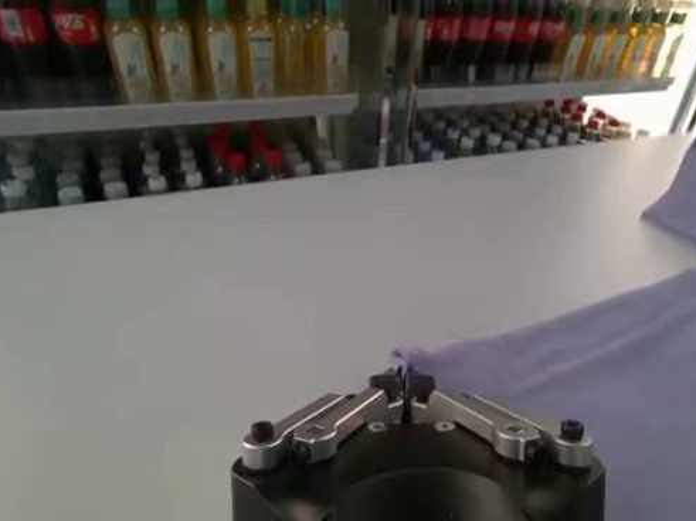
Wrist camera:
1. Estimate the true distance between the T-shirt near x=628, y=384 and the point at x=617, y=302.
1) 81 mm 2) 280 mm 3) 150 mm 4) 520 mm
1)
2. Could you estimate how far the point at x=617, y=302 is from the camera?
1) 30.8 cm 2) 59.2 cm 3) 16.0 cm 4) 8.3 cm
1)
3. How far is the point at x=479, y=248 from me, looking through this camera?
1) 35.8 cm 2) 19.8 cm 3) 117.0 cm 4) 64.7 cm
1)
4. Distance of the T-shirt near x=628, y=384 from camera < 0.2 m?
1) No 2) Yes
1)
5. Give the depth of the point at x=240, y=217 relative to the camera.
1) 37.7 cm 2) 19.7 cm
1)
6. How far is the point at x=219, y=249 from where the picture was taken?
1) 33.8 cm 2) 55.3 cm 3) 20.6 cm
1)
